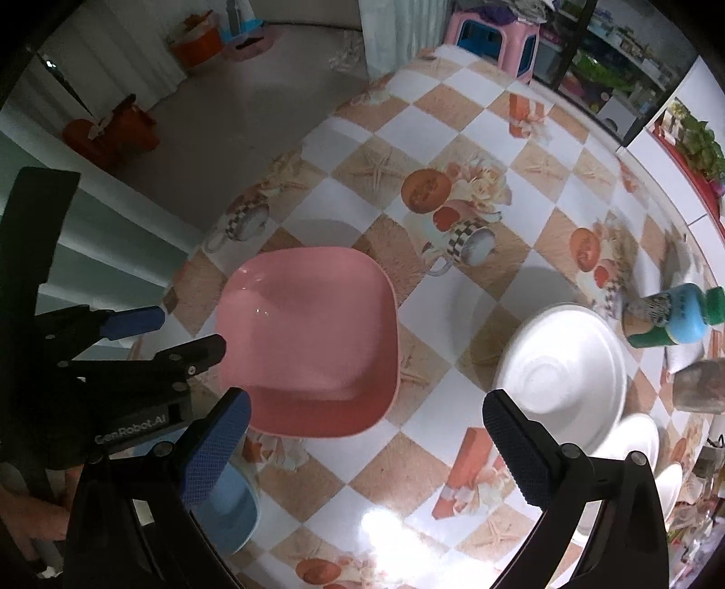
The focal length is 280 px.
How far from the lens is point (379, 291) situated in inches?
8.42

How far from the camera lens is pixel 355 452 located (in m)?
0.202

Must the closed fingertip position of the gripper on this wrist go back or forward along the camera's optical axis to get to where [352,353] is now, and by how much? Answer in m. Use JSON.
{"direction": "forward", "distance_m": 0.084}

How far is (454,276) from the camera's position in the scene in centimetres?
21.7

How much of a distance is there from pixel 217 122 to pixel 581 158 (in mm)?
1423

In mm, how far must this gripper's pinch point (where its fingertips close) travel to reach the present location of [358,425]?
72

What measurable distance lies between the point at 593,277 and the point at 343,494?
303mm

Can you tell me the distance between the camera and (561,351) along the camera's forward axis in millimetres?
192

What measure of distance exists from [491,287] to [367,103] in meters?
0.231

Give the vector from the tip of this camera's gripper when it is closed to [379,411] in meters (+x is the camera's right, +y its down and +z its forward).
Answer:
(0.009, 0.033, 0.055)

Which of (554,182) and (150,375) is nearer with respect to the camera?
(150,375)

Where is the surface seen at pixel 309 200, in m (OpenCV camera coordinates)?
(-0.049, -0.096, 0.232)

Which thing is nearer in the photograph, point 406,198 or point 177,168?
point 406,198

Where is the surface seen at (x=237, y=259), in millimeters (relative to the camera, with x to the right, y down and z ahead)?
(-113, -45, 229)

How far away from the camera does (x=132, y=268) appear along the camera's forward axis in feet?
1.673

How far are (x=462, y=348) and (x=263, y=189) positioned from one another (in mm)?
226

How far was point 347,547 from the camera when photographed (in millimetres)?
186

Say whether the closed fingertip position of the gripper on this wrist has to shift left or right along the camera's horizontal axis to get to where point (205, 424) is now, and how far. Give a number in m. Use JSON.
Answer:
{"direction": "left", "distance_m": 0.054}

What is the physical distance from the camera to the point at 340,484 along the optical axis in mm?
198

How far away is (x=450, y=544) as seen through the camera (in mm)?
179

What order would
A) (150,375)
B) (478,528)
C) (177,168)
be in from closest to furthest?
(150,375)
(478,528)
(177,168)

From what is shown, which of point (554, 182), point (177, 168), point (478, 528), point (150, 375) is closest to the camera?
point (150, 375)

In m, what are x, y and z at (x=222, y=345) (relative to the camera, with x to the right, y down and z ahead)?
(-0.091, 0.022, 0.161)

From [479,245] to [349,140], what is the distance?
160 millimetres

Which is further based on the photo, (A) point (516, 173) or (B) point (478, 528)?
(A) point (516, 173)

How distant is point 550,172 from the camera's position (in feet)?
0.733

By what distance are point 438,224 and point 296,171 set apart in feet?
0.463
